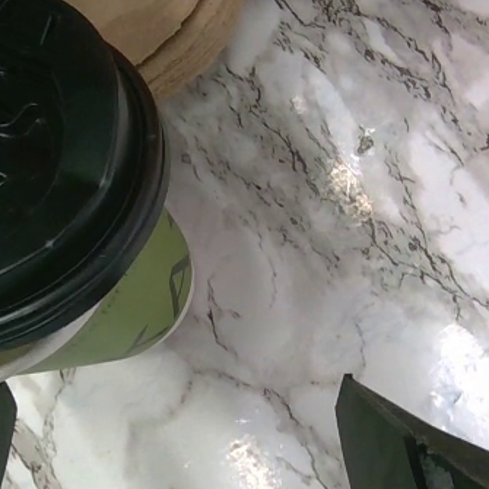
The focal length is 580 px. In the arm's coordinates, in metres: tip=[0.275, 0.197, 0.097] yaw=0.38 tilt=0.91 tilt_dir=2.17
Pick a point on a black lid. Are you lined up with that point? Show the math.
Black lid: pixel (6, 203)
Spot straight below the gripper: (238, 374)
Error right in the picture ≈ -0.019 m
Error up in the picture ≈ 0.043 m
Picture right, in the arm's axes = (cos(yaw), sin(yaw)) = (cos(0.38), sin(0.38)) = (0.929, 0.371)
Picture up, in the arm's axes = (-sin(yaw), cos(yaw)) = (-0.371, 0.929)
Move = error right · picture right + error up · picture up = -0.019 · (0.929, 0.371) + 0.043 · (-0.371, 0.929) = (-0.034, 0.033) m
Goal = tip + move = (0.275, 0.197) + (-0.034, 0.033) = (0.241, 0.230) m
Length of the move = √((-0.034)² + 0.033²) = 0.047 m
Lined up (within 0.02 m)? 0.047 ≥ 0.02, so no
